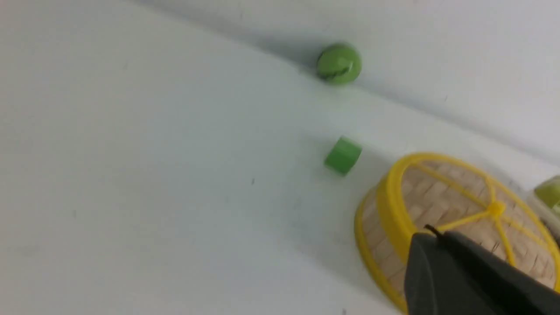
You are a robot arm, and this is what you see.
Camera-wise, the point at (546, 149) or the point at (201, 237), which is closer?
The point at (201, 237)
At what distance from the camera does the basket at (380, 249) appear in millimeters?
458 millimetres
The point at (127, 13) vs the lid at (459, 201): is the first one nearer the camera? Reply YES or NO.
NO
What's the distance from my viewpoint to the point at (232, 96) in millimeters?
624 millimetres
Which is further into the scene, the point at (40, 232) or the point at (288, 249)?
The point at (288, 249)
